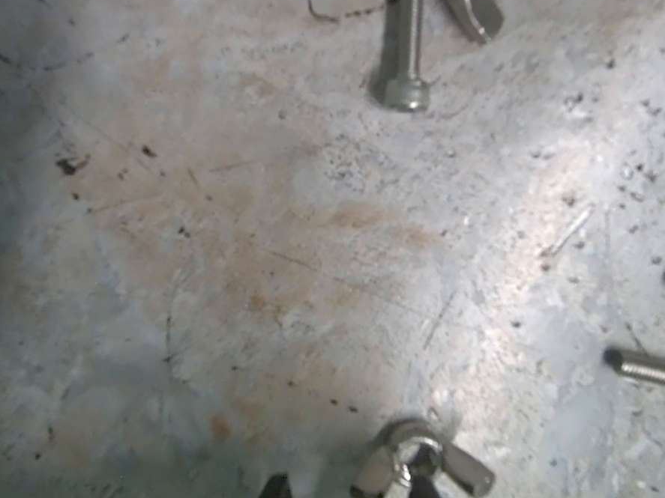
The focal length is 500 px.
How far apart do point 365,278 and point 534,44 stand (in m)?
0.056

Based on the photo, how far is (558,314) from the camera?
0.111 meters

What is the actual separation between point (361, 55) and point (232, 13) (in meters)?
0.026

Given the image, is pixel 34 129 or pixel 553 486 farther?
pixel 553 486

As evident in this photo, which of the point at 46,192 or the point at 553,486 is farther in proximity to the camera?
the point at 553,486

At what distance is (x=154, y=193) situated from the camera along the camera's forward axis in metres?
0.101

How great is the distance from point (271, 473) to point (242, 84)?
0.260 ft

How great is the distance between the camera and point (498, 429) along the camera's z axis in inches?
4.63

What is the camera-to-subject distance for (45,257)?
0.103 metres

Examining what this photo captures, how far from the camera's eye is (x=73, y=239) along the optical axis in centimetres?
10.2

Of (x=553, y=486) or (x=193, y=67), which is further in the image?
(x=553, y=486)

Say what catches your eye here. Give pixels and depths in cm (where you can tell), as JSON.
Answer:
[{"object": "screw", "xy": [405, 4], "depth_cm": 9.2}, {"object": "silver wing nut", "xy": [423, 469]}]

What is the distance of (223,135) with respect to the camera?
98 millimetres

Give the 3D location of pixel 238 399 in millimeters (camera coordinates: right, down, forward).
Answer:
(-20, 30, 113)

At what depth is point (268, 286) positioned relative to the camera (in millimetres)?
106

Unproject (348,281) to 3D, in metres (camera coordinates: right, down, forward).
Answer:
(0.004, 0.006, 0.107)

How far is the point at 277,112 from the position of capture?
9.7cm
